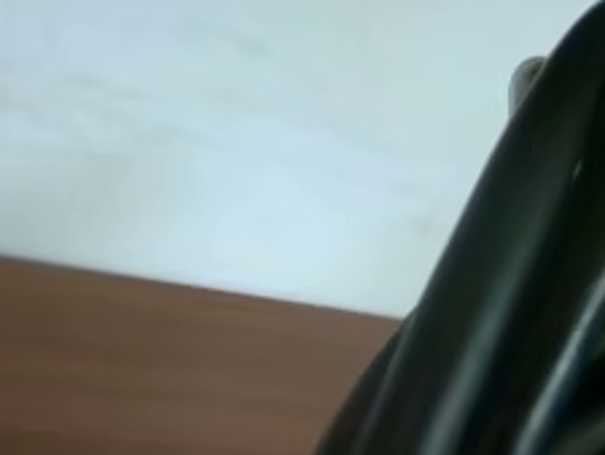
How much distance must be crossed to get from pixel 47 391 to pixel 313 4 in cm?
28.6

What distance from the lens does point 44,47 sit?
52.2 cm

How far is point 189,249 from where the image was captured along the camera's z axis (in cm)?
63.7

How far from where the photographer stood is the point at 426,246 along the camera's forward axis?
0.677 meters

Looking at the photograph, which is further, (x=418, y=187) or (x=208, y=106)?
(x=418, y=187)

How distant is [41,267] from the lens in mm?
619

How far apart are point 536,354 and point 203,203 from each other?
0.546m

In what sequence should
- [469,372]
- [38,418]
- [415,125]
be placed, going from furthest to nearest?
[415,125] > [38,418] > [469,372]

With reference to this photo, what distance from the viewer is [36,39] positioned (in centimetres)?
51.9

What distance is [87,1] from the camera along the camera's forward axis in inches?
20.03

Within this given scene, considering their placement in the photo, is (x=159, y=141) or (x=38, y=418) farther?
(x=159, y=141)

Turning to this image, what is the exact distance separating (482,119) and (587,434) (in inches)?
20.98

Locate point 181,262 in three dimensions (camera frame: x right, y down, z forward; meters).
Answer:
(-0.088, 0.026, 0.643)

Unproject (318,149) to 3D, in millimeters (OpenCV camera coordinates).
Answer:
(11, -52, 602)

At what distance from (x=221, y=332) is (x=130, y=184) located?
127mm

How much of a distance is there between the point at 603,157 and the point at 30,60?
1.600ft

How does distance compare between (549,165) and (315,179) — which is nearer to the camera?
(549,165)

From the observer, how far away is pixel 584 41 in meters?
0.092

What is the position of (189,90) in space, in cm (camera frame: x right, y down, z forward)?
(-7.0, -8.5, 55.6)

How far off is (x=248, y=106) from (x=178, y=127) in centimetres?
4.7

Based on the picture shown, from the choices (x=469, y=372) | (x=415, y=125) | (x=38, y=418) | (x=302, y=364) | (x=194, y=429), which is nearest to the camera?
(x=469, y=372)

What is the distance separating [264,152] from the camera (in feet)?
1.954

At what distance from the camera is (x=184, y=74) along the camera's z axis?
1.800 feet
